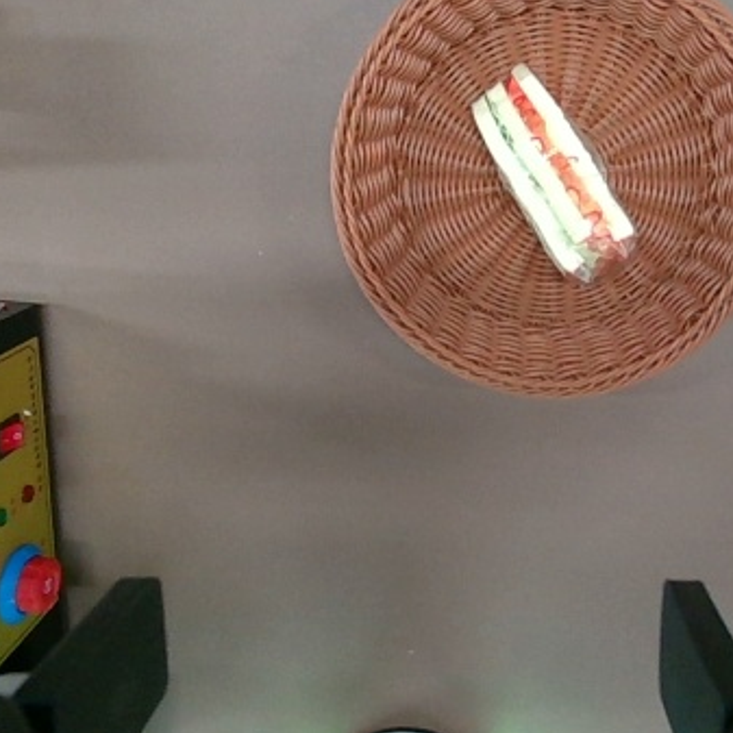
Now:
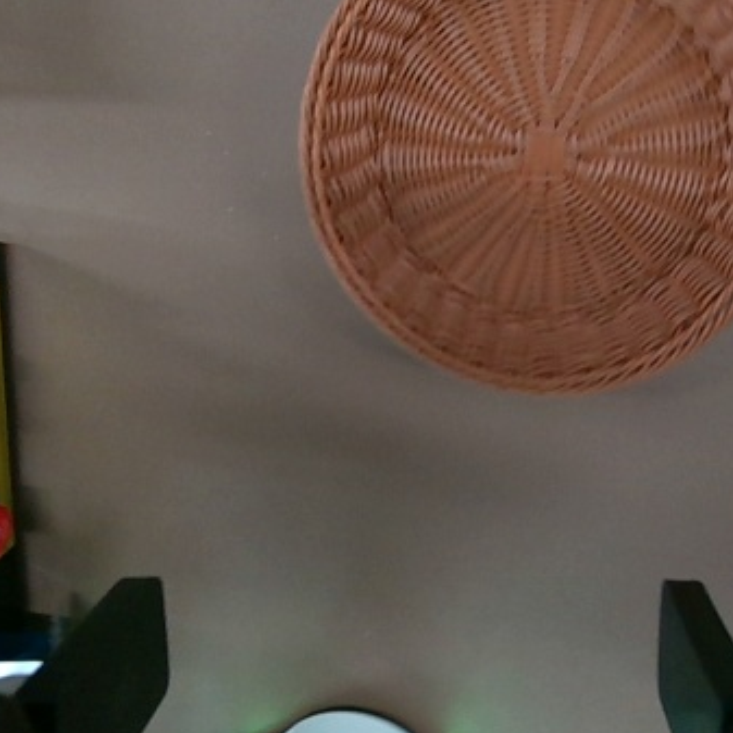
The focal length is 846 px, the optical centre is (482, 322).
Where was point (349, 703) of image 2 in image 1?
[397, 724]
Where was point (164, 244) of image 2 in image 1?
[197, 291]
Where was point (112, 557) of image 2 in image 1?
hidden
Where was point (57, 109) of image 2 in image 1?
[90, 173]
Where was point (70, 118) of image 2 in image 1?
[103, 180]
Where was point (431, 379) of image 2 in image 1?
[459, 396]
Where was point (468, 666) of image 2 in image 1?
[511, 673]
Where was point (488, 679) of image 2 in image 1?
[531, 684]
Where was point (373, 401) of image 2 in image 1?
[404, 422]
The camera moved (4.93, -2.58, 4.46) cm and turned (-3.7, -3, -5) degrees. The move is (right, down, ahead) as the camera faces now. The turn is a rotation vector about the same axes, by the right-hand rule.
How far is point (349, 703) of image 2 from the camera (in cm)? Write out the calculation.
In image 1: (397, 724)
Lens distortion: small
Without the rotation = (397, 724) rotated by (3.7, 3, 5) degrees = (412, 651)
Disparity in x = 412 - 349 = 63 px
Pixels from centre = 412 - 482 = -70 px
Depth = (focal length * move right - pixels from centre * move ahead) / disparity = (846 * 4.93 - (-70) * 4.46) / 63 = (4170.78 - (-312.2)) / 63 = 4482.98 / 63 = 71.2 cm
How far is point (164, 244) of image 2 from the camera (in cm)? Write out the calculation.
In image 1: (197, 291)
Lens distortion: small
Without the rotation = (197, 291) rotated by (3.7, 3, 5) degrees = (250, 214)
Disparity in x = 250 - 164 = 86 px
Pixels from centre = 250 - 482 = -232 px
Depth = (focal length * move right - pixels from centre * move ahead) / disparity = (846 * 4.93 - (-232) * 4.46) / 86 = (4170.78 - (-1034.72)) / 86 = 5205.5 / 86 = 60.5 cm
